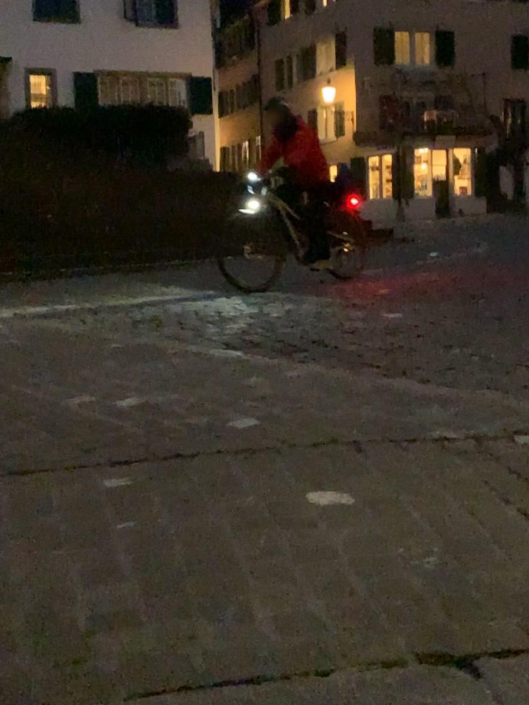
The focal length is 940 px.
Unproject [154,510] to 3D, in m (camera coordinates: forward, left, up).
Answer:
(2.18, 0.25, -0.35)

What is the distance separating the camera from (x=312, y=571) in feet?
5.70

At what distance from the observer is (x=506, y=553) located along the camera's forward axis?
5.87 ft

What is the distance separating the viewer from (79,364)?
4.40 meters

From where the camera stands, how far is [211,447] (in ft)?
9.27

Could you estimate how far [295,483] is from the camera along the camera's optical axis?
2.38 m

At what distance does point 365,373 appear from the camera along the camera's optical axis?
396cm

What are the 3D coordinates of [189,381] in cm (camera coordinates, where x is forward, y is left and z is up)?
(392, 31, -12)

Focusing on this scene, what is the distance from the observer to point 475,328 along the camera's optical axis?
15.7ft

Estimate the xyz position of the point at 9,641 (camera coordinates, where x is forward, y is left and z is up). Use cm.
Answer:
(148, 39, -44)

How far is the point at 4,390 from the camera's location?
12.6 feet

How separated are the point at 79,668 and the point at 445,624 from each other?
0.56 metres

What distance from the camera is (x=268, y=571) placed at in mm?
1740
